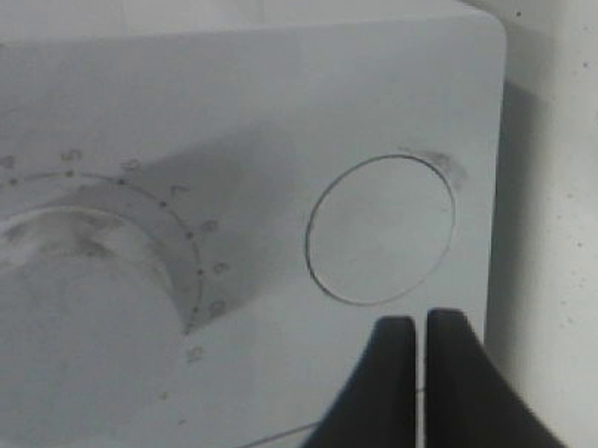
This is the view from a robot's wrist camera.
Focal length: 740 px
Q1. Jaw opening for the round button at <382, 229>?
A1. 3.3 cm

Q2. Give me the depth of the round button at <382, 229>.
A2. 15.6 cm

